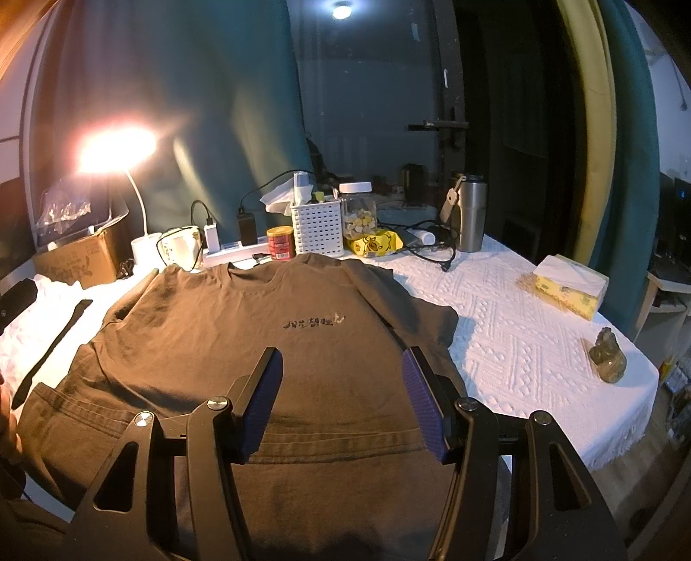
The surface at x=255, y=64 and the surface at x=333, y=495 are 0.62 m apart.
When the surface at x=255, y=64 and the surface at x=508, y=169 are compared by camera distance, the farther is the surface at x=508, y=169.
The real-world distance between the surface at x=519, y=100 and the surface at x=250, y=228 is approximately 0.89 m.
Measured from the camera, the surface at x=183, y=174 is 0.49 m away.
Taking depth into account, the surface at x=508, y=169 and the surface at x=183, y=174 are 0.96 m apart.
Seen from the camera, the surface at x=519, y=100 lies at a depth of 0.55 m.
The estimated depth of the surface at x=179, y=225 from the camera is 0.58 m.
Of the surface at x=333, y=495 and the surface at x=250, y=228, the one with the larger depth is the surface at x=250, y=228.
